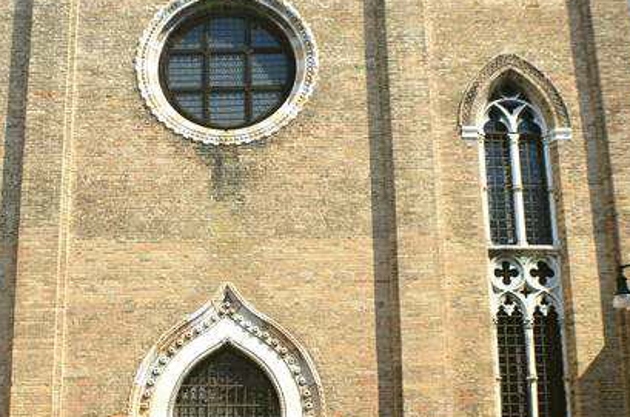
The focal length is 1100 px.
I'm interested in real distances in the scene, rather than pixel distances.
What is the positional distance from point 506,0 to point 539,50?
1101 millimetres

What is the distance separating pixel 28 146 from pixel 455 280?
7.49m

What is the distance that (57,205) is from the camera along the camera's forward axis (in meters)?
18.1

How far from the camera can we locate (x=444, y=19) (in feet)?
65.5

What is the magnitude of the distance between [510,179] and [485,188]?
0.54m

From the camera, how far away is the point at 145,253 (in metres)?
18.1

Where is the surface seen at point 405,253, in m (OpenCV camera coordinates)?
(1.44, 0.73, 18.02)

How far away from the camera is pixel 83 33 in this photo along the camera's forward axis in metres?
19.5

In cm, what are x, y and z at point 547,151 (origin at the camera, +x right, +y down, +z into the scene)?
(395, -97, 1956)

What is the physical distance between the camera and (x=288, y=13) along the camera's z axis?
64.8ft

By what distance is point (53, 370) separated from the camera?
56.4ft

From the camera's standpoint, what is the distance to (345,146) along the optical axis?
18.9 m

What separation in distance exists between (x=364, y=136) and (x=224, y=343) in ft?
14.1

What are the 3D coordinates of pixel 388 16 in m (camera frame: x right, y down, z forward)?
(1.24, -3.33, 19.47)

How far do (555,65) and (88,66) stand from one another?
8155 mm

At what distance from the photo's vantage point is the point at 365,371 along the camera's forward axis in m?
17.7

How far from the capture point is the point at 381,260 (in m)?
18.2

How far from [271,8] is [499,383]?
7.63 meters
